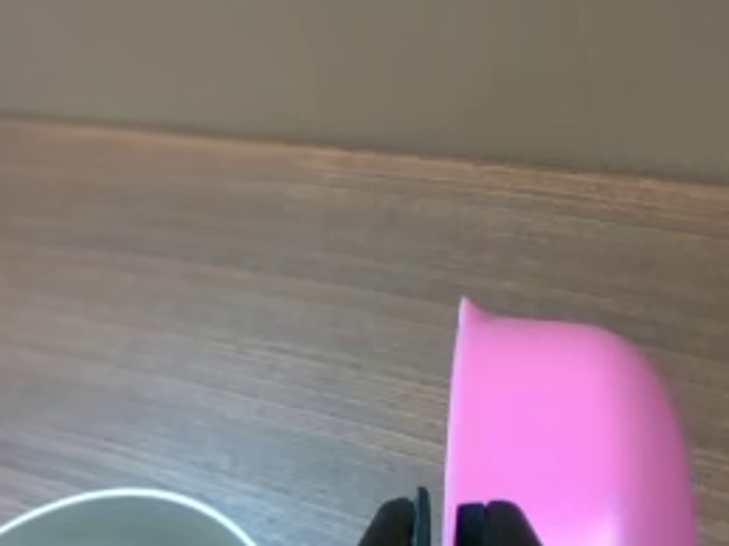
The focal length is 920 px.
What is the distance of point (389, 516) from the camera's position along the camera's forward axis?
8.9cm

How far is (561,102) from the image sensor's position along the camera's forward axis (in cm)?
44.1

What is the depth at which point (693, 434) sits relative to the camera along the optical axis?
356mm

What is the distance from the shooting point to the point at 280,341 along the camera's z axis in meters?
0.469

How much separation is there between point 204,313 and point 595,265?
0.687 ft

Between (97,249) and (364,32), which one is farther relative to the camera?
(97,249)

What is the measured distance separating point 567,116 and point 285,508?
227 millimetres

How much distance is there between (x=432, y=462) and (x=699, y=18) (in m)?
0.219

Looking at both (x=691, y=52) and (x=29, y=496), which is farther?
(x=29, y=496)

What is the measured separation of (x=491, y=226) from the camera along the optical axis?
464mm

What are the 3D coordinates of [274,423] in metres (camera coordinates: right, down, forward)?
(-0.041, 0.070, 0.438)

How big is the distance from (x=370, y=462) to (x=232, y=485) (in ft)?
0.217

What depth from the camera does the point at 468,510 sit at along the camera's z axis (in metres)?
0.091

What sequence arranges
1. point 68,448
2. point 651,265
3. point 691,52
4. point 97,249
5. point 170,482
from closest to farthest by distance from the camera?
1. point 691,52
2. point 651,265
3. point 170,482
4. point 68,448
5. point 97,249

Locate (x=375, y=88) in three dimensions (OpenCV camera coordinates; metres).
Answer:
(0.007, -0.102, 0.500)

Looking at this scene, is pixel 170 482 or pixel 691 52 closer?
pixel 691 52

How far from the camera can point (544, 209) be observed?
45.8cm

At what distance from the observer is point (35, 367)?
1.720 feet

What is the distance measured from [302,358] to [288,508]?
0.254ft

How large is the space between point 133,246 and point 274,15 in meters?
0.166

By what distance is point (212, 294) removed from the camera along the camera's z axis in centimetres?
50.8

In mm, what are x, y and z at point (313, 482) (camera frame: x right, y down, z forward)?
(-21, 91, 410)

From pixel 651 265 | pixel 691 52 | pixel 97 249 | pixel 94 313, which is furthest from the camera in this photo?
pixel 97 249
